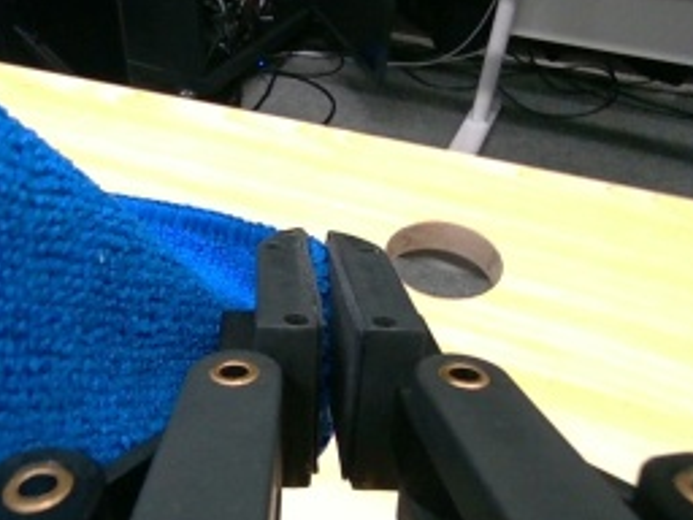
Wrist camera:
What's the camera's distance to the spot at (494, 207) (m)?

0.29

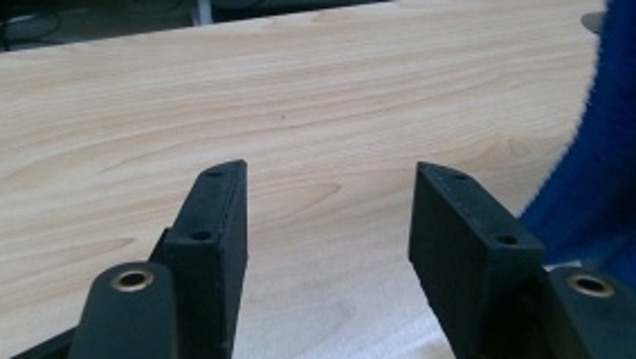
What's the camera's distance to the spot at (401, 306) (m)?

0.20

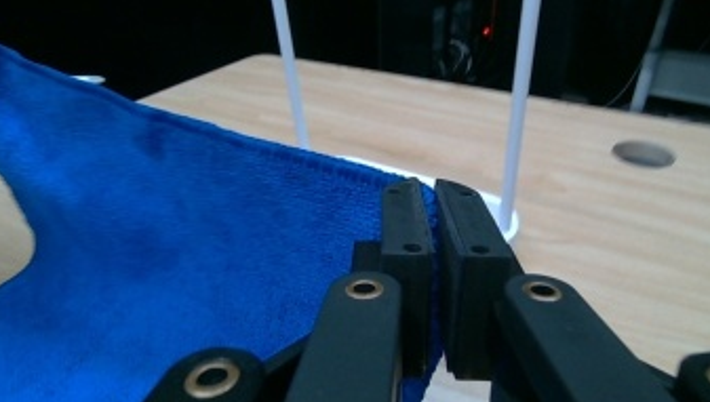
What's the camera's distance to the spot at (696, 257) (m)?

0.27

